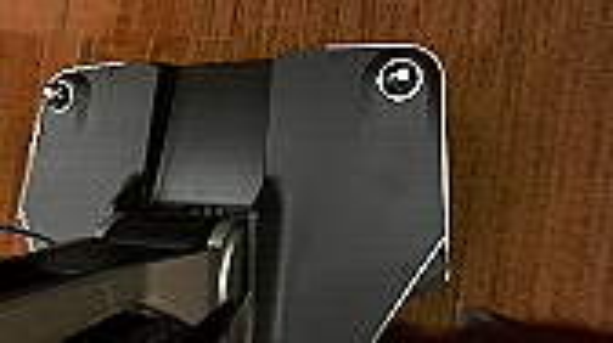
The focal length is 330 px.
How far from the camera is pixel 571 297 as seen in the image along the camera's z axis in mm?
594

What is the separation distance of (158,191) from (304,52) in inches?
11.76

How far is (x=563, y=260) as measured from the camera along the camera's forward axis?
59.8 cm

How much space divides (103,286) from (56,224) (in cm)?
37.8

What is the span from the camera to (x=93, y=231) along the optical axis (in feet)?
1.607

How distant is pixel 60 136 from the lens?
535 mm

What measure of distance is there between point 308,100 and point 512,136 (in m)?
0.434

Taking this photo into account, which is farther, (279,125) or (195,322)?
(279,125)

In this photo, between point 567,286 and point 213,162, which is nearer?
point 213,162

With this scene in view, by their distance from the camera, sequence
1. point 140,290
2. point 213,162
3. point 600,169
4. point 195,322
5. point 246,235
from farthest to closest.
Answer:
1. point 600,169
2. point 213,162
3. point 246,235
4. point 195,322
5. point 140,290

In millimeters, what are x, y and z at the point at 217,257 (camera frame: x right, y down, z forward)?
(-88, 86, 329)

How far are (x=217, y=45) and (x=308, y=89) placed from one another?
1.479ft

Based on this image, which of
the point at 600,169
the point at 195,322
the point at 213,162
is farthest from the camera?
the point at 600,169

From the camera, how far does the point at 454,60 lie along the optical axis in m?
0.659

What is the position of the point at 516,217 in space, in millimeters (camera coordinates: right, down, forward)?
(396, 86, 617)

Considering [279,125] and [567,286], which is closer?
[279,125]

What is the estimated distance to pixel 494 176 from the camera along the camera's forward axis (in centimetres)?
62.8

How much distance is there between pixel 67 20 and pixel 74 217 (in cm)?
68.8

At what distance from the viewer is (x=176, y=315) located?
285 mm

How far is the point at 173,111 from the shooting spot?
1.729ft

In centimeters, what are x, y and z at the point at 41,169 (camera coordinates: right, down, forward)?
(-42.9, -0.3, 53.5)

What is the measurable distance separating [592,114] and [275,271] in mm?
633

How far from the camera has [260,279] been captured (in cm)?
40.7
